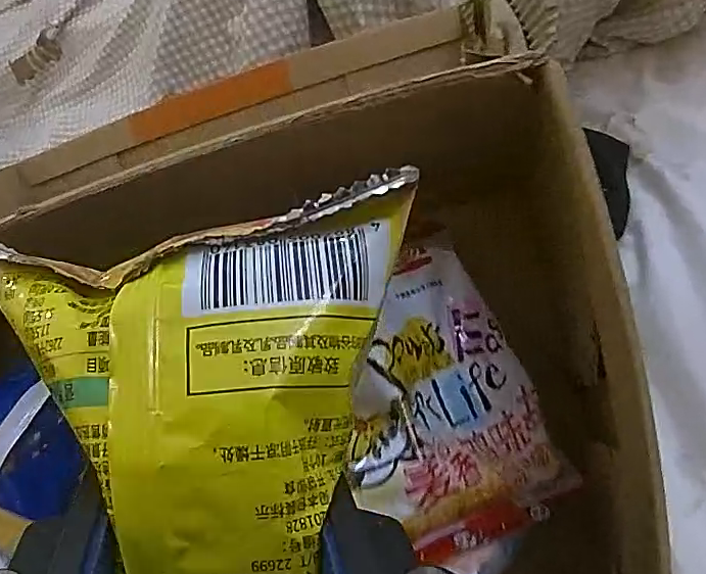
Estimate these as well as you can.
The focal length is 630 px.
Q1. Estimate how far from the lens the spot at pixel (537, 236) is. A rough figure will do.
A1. 234 millimeters.

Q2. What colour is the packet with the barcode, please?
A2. The packet with the barcode is yellow.

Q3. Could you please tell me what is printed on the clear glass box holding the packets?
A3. The box is cardboard, not glass.

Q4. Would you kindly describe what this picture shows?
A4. A yellow packet with a barcode is held by a dark gripper over an open cardboard box, with a white packet with colourful lettering inside and pale fabric around it.

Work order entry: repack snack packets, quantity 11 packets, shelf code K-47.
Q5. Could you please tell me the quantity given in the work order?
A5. 11 packets

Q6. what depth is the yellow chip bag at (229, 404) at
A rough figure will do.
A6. 92 millimeters.

